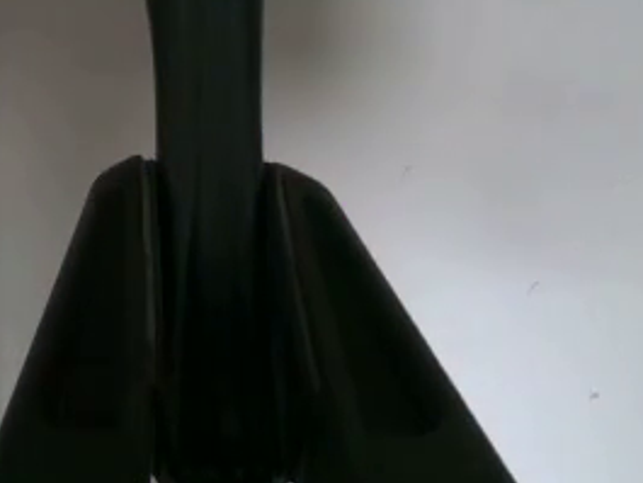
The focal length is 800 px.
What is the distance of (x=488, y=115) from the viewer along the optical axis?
20.2cm

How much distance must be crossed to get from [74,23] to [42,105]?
2.2 centimetres

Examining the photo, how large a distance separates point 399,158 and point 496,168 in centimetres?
2.3

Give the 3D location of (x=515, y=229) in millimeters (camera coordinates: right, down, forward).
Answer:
(45, -3, 207)

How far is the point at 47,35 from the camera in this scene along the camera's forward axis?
18.4cm

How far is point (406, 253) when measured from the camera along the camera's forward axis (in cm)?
20.5

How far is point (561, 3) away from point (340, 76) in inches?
2.13

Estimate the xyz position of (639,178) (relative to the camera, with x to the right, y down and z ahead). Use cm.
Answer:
(7.4, -1.6, 20.9)

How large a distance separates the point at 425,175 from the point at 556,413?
70 millimetres

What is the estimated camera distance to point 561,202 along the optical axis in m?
0.21

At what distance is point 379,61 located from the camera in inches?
7.72

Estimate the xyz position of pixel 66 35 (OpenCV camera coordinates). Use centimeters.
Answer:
(-6.2, -5.1, 18.4)

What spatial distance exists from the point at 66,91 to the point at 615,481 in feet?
0.56

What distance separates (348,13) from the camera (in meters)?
0.19

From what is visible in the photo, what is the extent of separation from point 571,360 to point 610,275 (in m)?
0.02

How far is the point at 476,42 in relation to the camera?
0.653ft

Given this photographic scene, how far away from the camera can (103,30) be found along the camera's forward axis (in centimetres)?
18.5

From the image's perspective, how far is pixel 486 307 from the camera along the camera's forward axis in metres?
0.21
